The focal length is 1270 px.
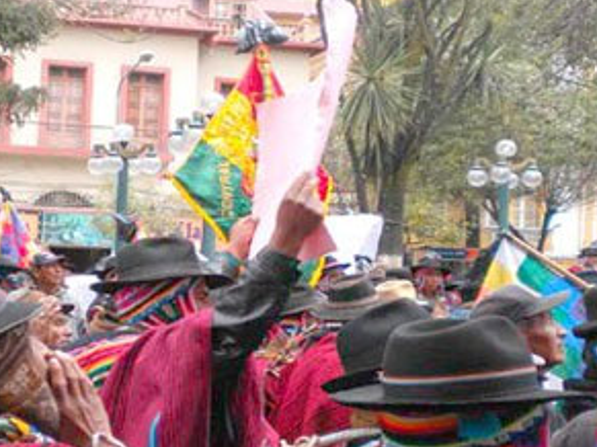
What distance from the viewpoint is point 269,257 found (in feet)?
11.7

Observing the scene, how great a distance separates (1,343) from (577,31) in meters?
20.5

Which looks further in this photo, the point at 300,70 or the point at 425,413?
the point at 300,70

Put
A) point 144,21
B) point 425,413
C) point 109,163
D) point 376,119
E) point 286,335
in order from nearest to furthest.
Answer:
point 425,413 → point 286,335 → point 109,163 → point 376,119 → point 144,21

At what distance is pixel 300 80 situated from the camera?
45442 mm

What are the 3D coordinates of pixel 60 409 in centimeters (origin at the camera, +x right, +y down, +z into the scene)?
(-55, 43, 289)

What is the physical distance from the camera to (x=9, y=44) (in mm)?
19741

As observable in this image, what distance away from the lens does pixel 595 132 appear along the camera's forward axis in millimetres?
35331

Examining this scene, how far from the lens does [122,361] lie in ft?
14.6

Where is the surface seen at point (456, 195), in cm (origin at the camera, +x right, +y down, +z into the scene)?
(490, -86, 4050)

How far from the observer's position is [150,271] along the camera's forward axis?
5.31 m

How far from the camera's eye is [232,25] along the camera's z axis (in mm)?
46151

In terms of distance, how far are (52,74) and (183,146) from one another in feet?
90.9

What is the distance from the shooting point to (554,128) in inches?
1491

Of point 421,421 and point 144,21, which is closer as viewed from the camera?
point 421,421

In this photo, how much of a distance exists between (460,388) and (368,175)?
25.7m

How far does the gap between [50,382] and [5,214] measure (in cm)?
1114

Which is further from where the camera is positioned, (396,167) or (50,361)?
(396,167)

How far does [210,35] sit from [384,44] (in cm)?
1736

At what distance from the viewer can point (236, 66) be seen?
45.8 meters

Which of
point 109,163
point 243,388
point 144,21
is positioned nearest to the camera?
point 243,388

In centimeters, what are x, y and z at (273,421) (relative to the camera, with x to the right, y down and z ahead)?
(-12, 94, 603)

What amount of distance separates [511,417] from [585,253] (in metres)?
17.9
